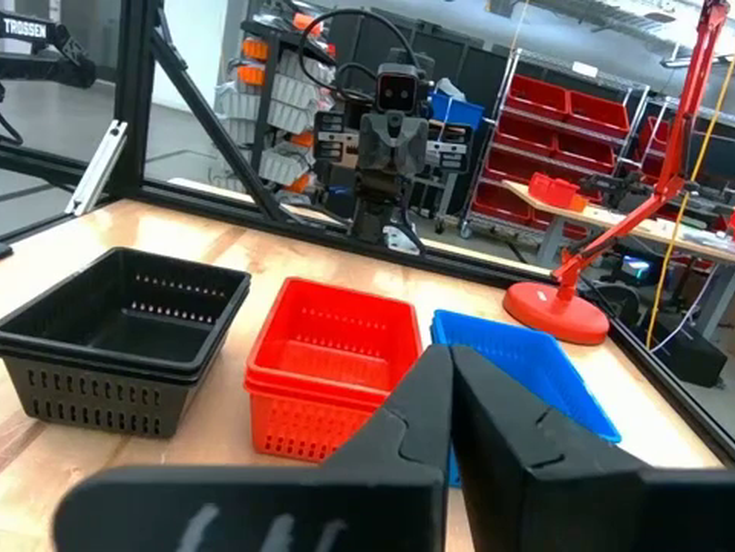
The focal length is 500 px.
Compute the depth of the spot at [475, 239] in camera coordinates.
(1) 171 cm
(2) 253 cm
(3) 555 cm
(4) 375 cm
(4) 375 cm

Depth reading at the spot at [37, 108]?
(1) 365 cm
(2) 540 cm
(1) 365 cm

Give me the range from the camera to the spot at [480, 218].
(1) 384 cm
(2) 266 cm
(1) 384 cm

